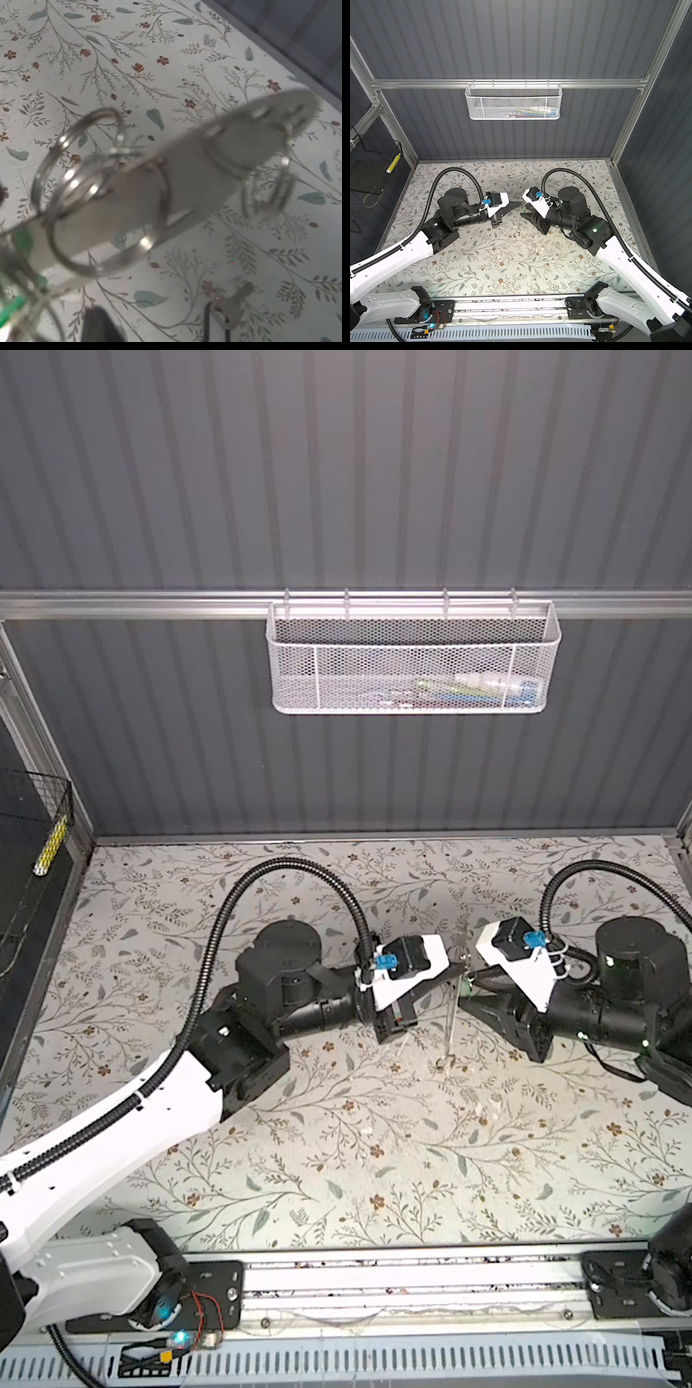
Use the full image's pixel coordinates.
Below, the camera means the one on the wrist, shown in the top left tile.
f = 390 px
Find the depth of the black tag at <214, 328>. Roughly is fine.
41 centimetres
Pixel <230, 234> vs pixel <316, 144>: is the first one nearer the camera? (yes/no)
yes
distance from camera to pixel <78, 314>? Roughly is fine.
37 centimetres
From the camera's viewpoint, is pixel <14, 232> closer in than pixel <70, 301>? (yes/no)
yes
Relative to the camera, is pixel <254, 0> farther off than pixel <313, 230>? (yes/no)
yes
Please compute the straight-line distance between the black tag at <214, 328> and pixel <14, 232>. Roughly is fine.
36 centimetres
